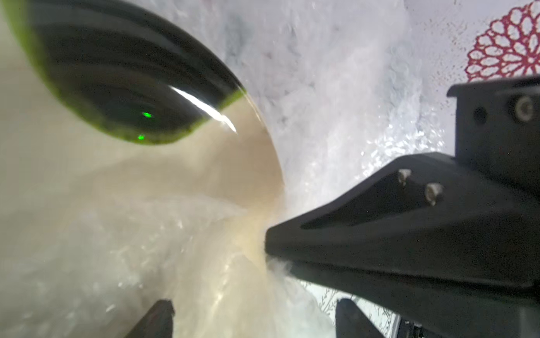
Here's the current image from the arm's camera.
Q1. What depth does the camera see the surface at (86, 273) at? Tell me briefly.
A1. 9.2 cm from the camera.

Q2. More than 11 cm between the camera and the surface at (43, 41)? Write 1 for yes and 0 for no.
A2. 0

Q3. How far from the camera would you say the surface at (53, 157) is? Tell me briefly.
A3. Maybe 8.4 cm.

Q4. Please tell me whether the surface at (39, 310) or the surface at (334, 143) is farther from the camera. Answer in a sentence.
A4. The surface at (334, 143) is more distant.

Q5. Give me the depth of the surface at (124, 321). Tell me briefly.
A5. 9.6 cm.

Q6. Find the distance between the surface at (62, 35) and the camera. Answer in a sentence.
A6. The depth is 7.9 cm.

